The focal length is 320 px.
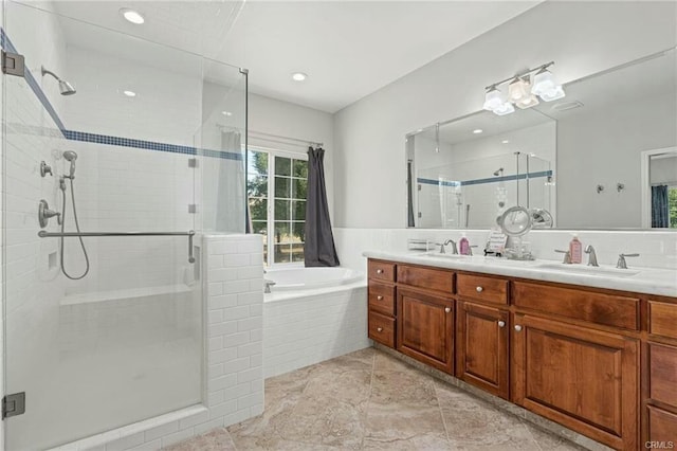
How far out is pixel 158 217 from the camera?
2.11 meters

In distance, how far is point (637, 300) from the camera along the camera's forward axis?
1.34 m

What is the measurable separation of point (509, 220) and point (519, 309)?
2.55ft

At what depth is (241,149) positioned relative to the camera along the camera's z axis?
2098 mm

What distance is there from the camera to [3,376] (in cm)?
136

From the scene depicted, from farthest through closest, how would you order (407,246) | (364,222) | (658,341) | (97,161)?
1. (364,222)
2. (407,246)
3. (97,161)
4. (658,341)

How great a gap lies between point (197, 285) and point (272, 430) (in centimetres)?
88

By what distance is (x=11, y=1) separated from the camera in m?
1.47

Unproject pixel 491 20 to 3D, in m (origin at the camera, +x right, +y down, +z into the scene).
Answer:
(1.10, -1.48, 2.33)

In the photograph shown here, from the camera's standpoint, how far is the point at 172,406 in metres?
1.70

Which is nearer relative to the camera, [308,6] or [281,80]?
[308,6]

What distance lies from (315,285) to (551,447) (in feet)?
5.83

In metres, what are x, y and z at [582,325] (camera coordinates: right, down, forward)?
(1.13, 0.46, 1.50)

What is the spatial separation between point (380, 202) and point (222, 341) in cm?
220

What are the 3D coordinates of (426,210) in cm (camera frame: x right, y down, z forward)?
(82, -14, 299)

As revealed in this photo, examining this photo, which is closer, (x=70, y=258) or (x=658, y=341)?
(x=658, y=341)

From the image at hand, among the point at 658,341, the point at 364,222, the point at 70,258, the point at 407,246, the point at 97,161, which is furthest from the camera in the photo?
the point at 364,222

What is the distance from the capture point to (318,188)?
3943 mm

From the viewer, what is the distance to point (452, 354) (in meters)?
2.09

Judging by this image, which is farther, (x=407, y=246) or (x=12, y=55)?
(x=407, y=246)

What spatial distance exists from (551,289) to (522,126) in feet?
4.21

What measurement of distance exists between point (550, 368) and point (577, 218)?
962 millimetres

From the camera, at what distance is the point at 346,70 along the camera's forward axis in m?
3.06
